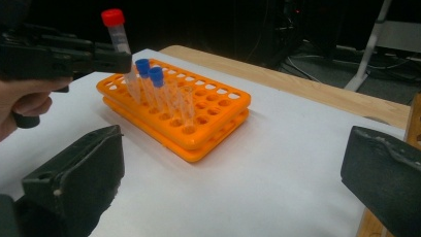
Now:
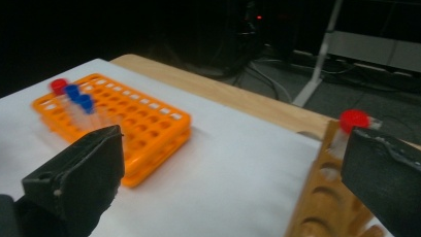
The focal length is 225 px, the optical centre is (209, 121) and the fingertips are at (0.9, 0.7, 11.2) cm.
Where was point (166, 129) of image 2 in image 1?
[226, 107]
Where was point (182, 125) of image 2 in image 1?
[241, 104]
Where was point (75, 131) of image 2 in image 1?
[138, 108]
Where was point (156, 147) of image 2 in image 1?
[217, 125]
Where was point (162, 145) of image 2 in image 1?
[222, 123]
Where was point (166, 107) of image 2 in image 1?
[223, 87]
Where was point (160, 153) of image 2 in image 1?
[221, 130]
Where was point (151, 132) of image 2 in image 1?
[210, 110]
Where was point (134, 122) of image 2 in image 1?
[193, 100]
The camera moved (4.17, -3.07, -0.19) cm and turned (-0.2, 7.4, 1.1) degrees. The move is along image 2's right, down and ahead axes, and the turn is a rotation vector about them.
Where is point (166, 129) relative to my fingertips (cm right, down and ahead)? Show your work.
Same point in image 1: (226, 107)
Lens distortion: small
Without the rotation = (226, 107) rotated by (0.2, -7.4, -1.1) degrees = (197, 106)
Parallax in x = 197 - 166 = 31 px
Pixels from centre = 197 - 209 = -12 px
Depth = (focal length · move right - pixels from centre · move ahead) / parallax = (225 · 4.17 - (-12) · (-0.19)) / 31 = (938.25 - 2.28) / 31 = 935.97 / 31 = 30.2 cm
Right of the camera = (x - centre x) · depth / focal length = (166 - 209) · 30.2 / 225 = -5.8 cm
Down from the camera = (y - centre y) · depth / focal length = (129 - 121) · 30.2 / 225 = 1.1 cm
Offset = (right, down, depth) - fingertips = (-5.8, 1.1, 30.2) - (0.9, 0.7, 11.2) = (-6.7, 0.4, 19.0) cm
Between the fingers? no
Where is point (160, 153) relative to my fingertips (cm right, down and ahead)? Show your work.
Same point in image 1: (221, 130)
Lens distortion: small
Without the rotation = (221, 130) rotated by (0.2, -7.4, -1.1) degrees = (192, 129)
Parallax in x = 192 - 160 = 32 px
Pixels from centre = 192 - 209 = -17 px
Depth = (focal length · move right - pixels from centre · move ahead) / parallax = (225 · 4.17 - (-17) · (-0.19)) / 32 = (938.25 - 3.23) / 32 = 935.02 / 32 = 29.2 cm
Right of the camera = (x - centre x) · depth / focal length = (160 - 209) · 29.2 / 225 = -6.4 cm
Down from the camera = (y - centre y) · depth / focal length = (153 - 121) · 29.2 / 225 = 4.2 cm
Offset = (right, down, depth) - fingertips = (-6.4, 4.2, 29.2) - (0.9, 0.7, 11.2) = (-7.3, 3.5, 18.0) cm
Between the fingers? no
